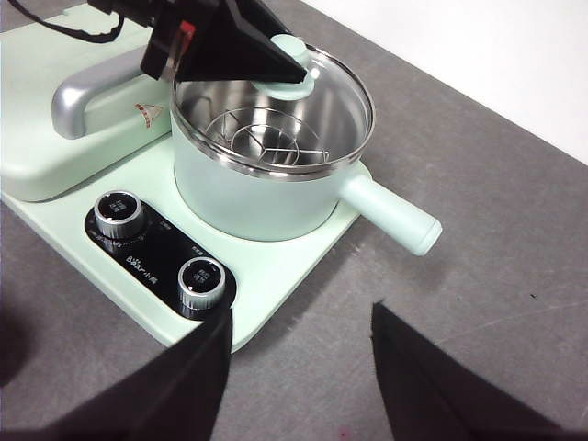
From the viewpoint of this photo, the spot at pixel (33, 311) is 12.9 inches away.
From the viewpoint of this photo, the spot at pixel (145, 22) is 10.2 inches away.
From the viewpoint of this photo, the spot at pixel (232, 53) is 10.5 inches away.
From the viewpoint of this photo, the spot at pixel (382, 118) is 22.6 inches away.
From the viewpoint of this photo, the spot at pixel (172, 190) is 14.0 inches away.
